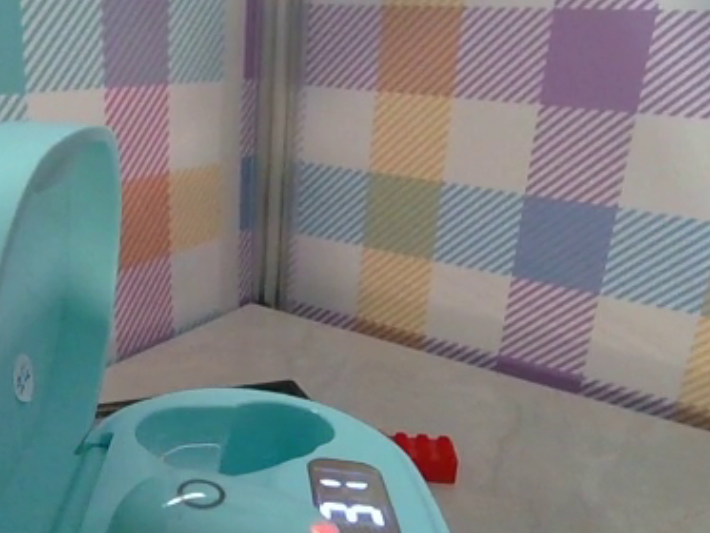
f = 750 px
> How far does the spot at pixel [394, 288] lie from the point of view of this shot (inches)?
The depth is 34.8 in.
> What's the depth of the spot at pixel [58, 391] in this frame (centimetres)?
Estimated at 8.8 cm.
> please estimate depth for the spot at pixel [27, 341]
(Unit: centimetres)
The camera is 7.8 cm from the spot at pixel [27, 341].
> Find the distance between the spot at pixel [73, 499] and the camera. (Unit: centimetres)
Estimated at 7.1 cm.
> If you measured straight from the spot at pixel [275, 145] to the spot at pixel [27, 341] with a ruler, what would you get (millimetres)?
Best guess: 824 mm.
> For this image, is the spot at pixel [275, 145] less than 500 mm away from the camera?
No
